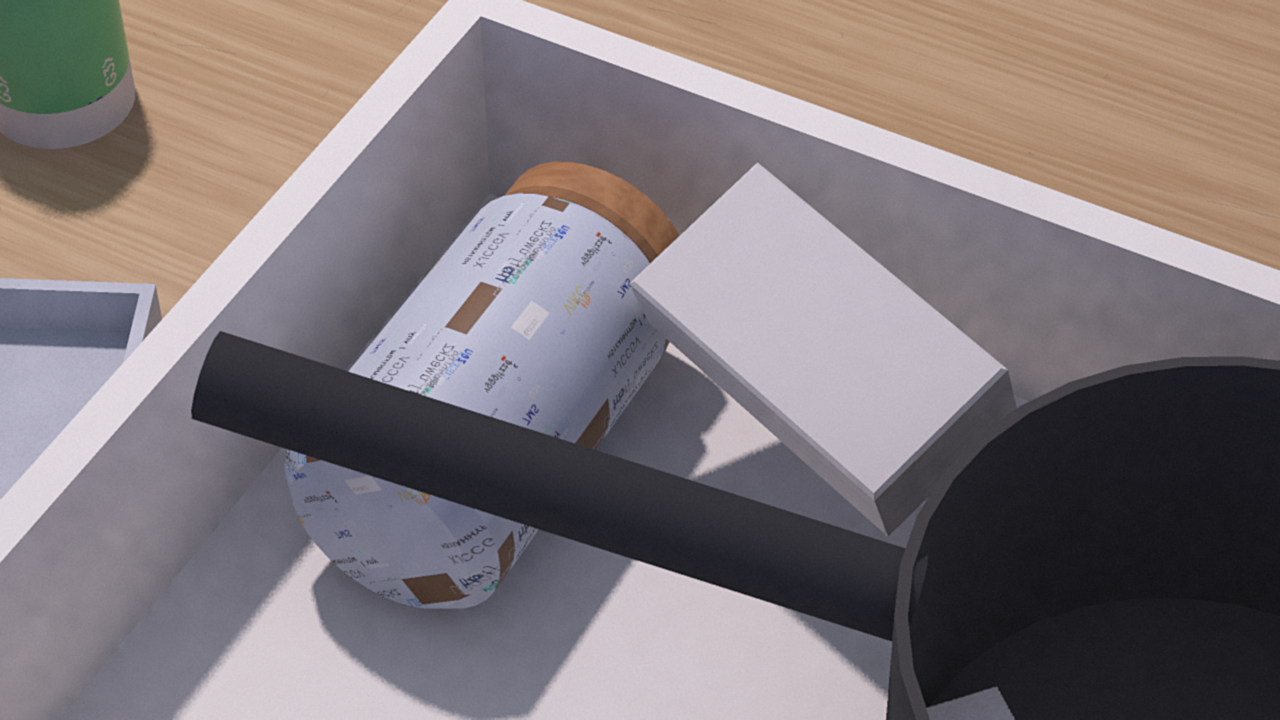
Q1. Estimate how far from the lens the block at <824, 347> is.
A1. 678 millimeters.

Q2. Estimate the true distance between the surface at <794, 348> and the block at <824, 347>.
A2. 8 millimeters.

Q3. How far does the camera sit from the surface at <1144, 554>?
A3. 695 millimeters.

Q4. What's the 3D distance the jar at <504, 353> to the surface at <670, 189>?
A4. 110 millimeters.

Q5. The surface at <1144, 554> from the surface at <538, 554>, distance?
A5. 164 millimeters.

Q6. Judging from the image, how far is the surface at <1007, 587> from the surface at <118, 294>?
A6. 272 millimeters.

